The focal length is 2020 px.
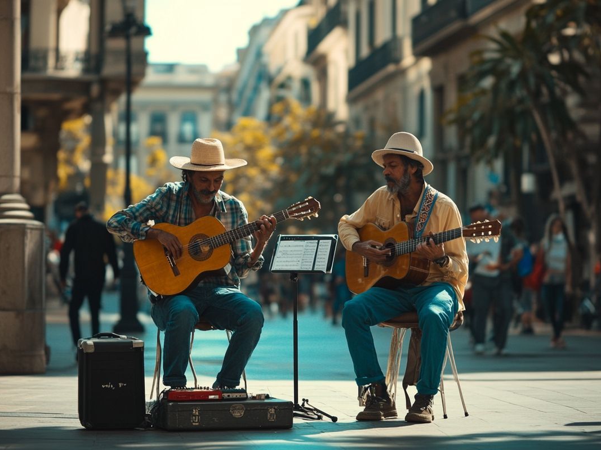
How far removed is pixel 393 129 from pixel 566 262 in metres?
39.1

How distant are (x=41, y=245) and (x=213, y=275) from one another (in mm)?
5519

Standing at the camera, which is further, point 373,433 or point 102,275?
point 102,275

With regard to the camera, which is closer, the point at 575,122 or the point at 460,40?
the point at 575,122

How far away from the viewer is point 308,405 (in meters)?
13.9

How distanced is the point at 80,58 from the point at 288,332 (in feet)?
60.2

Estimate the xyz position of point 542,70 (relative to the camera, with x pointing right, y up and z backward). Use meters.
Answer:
(4.17, 2.66, -34.84)

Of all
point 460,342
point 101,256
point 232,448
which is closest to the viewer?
point 232,448

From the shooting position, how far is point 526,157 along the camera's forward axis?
50.0 metres

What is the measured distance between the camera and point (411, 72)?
216 ft

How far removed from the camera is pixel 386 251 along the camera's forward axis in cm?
1391

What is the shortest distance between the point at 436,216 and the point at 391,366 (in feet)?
4.07

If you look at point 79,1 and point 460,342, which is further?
point 79,1

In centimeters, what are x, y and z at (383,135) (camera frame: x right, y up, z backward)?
(280, 304, -6859)

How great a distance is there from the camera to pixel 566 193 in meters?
45.1

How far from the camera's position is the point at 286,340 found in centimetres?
3027

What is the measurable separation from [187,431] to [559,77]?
23.6m

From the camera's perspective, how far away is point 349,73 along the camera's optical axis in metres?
78.0

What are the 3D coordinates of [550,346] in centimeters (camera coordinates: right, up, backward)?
(336, -164, -2724)

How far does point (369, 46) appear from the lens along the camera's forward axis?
74250 mm

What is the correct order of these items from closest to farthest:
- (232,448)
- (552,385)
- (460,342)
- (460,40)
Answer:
(232,448) < (552,385) < (460,342) < (460,40)

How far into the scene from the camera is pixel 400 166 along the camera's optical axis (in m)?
14.3

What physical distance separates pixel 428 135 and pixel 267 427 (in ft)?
164
